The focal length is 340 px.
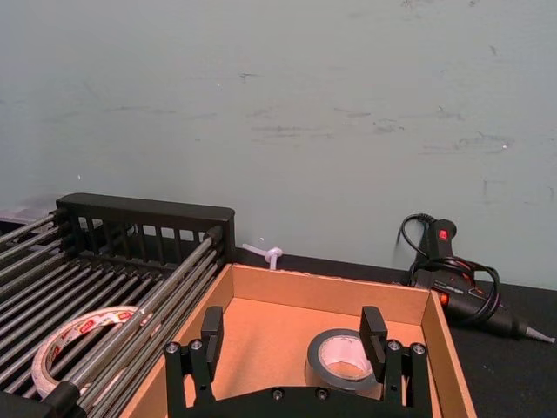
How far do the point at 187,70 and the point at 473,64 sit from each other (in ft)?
1.012

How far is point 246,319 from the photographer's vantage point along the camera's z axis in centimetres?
33.0

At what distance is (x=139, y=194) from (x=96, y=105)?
13.2 centimetres

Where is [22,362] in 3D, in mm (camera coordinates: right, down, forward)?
(-202, 116, 265)

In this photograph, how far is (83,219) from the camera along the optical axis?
1.393 ft

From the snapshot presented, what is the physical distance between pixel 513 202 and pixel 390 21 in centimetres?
22.8

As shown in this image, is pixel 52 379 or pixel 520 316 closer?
pixel 52 379

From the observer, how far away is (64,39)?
438 mm

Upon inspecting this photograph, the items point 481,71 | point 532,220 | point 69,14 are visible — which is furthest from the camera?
point 69,14

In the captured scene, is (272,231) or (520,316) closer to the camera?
(520,316)

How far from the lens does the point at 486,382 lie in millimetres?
261

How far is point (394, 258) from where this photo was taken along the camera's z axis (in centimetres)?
42.1

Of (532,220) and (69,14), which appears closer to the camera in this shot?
(532,220)

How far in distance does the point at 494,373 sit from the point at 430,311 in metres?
0.064

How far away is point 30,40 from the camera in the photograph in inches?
17.85

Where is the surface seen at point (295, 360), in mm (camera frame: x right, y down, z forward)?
(12, 121, 282)

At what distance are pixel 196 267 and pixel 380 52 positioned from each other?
0.278m

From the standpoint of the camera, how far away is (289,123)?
396 mm

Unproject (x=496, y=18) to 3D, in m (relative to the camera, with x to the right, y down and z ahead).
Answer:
(0.197, -0.179, 0.310)

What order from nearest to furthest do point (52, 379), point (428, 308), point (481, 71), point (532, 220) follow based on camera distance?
point (52, 379) → point (428, 308) → point (481, 71) → point (532, 220)

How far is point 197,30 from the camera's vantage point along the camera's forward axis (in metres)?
0.387

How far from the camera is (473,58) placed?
0.326 meters

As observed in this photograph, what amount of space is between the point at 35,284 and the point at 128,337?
0.223 metres
